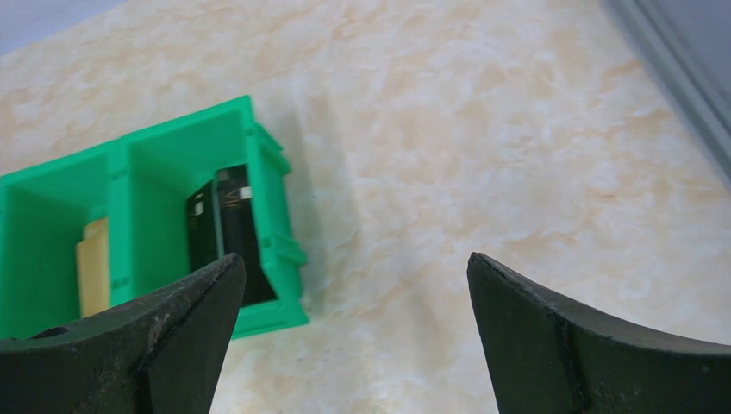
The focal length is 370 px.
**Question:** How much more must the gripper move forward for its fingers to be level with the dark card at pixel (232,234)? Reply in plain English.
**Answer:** The remaining forward travel before the fingers are even with the dark card at pixel (232,234) is 11.1 centimeters.

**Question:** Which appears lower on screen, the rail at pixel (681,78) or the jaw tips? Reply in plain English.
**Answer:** In the picture, the jaw tips appear lower than the rail at pixel (681,78).

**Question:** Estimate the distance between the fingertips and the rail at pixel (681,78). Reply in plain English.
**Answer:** The distance separating the rail at pixel (681,78) from the fingertips is 33.9 centimeters.

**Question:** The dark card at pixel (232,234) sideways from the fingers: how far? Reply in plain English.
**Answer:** I need to move sideways to line up with the dark card at pixel (232,234), and the move is 11.1 centimeters to the left.

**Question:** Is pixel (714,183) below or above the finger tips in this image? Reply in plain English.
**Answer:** Pixel (714,183) appears above the finger tips in the image.

